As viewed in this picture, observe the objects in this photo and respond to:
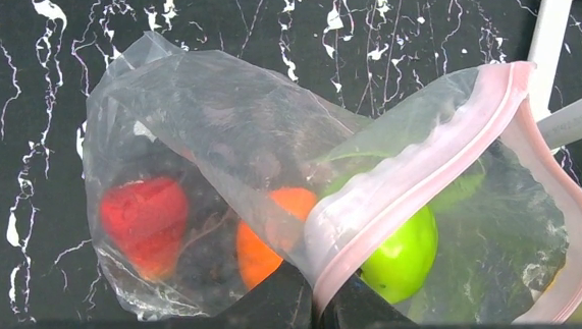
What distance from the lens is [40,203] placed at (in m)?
0.361

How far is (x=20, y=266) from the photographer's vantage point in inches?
13.81

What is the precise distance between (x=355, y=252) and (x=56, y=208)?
12.92 inches

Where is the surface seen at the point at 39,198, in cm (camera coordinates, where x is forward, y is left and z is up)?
(36.2, 19.9, -2.7)

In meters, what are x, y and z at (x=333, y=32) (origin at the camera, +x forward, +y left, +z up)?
(0.399, -0.039, 0.118)

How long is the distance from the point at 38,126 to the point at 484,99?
36.5cm

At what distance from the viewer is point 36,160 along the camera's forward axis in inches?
14.52

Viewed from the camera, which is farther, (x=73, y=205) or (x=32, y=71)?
(x=32, y=71)

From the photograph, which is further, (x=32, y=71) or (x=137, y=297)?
(x=32, y=71)

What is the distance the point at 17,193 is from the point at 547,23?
1.534 ft

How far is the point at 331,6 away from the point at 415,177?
329 millimetres

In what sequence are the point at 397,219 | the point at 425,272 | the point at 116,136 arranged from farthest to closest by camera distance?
the point at 116,136 > the point at 425,272 > the point at 397,219

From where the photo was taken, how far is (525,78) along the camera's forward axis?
0.118 meters

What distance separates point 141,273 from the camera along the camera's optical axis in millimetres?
349

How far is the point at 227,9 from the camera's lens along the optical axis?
401 millimetres

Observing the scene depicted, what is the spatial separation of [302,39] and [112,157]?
0.188 metres

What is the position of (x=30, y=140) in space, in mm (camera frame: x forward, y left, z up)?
(372, 210, 19)

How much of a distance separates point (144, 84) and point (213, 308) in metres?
0.190

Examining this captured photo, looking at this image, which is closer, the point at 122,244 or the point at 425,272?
the point at 425,272

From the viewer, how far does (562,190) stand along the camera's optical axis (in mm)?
150

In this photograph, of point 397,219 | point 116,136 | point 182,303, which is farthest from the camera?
point 116,136

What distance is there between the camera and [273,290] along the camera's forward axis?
94mm

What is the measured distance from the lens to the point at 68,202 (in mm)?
362
